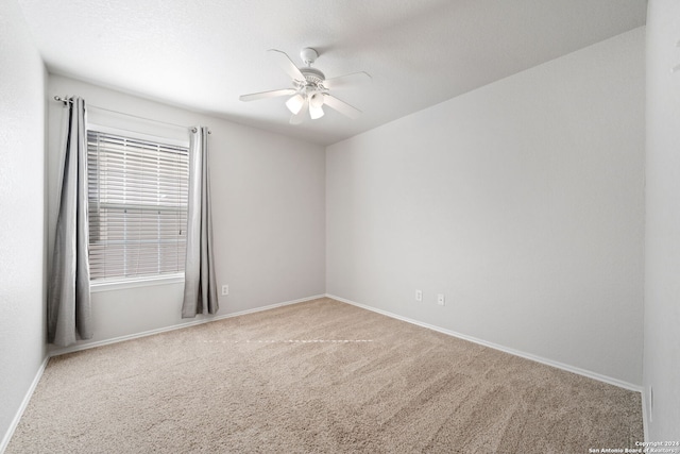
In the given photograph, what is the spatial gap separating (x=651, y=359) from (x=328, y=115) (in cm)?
326

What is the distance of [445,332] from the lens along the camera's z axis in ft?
9.98

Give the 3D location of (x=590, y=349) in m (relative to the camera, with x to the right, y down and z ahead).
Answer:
(1.86, 0.91, 2.14)

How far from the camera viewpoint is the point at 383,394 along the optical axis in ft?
6.37

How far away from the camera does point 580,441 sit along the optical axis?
1.51 meters

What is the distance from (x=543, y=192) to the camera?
238cm

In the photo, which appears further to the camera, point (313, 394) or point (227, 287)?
point (227, 287)

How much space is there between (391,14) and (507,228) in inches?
76.8

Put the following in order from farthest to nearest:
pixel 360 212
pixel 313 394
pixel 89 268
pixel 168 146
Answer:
1. pixel 360 212
2. pixel 168 146
3. pixel 89 268
4. pixel 313 394

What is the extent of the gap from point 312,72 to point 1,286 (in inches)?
84.0

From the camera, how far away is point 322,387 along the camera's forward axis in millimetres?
2035

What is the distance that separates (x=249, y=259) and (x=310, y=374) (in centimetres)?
199

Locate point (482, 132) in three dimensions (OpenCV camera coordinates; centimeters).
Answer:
(137, -90, 276)

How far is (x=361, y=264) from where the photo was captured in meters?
4.06

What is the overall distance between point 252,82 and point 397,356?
2785 mm

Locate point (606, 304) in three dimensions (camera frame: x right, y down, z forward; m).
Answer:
(1.91, 0.56, 2.07)

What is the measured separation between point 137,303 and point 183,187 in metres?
1.34

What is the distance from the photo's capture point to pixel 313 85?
2.18 meters

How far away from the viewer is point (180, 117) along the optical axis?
3256mm

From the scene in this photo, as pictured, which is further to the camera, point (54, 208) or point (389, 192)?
point (389, 192)

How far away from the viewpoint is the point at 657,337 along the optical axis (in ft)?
4.16

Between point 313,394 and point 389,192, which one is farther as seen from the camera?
point 389,192

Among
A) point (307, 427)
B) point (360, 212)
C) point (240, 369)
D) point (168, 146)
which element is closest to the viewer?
point (307, 427)
